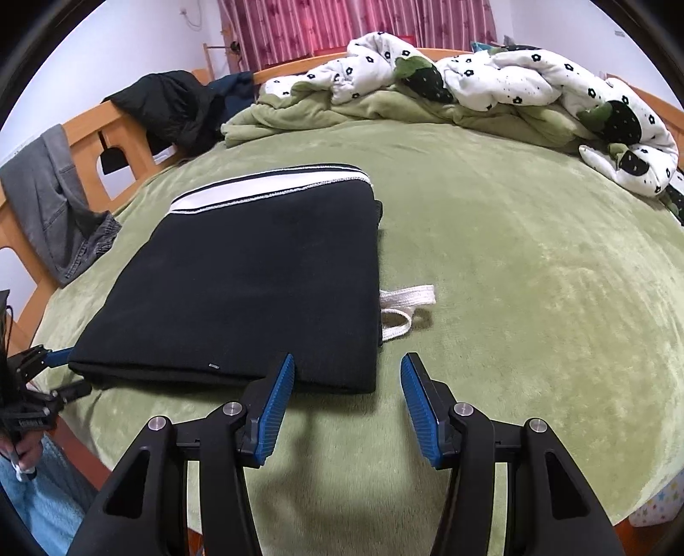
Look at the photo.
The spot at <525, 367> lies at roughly 0.145m from the camera.
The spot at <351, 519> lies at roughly 0.103m from the camera.
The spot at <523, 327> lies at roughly 0.165m from the camera.
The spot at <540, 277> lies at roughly 0.193m from the camera.
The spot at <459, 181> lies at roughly 0.332m from the camera.
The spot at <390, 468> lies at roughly 0.122m from the camera.
